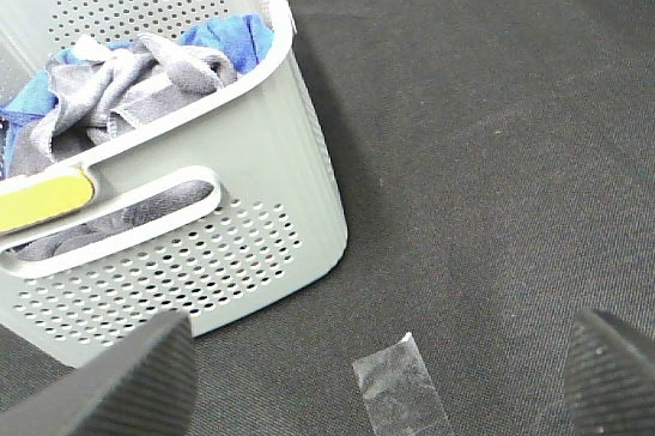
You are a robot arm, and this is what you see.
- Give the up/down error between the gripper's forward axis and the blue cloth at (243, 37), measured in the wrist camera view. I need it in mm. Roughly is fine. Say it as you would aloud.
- Up: nineteen millimetres.
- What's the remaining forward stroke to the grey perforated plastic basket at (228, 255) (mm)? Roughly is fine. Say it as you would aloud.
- Two hundred thirty-seven millimetres.
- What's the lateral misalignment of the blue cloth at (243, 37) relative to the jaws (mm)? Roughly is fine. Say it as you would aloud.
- Left: one hundred thirteen millimetres.
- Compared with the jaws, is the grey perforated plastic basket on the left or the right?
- Left.
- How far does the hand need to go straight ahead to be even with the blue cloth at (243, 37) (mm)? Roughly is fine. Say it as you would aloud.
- Four hundred thirty-two millimetres.
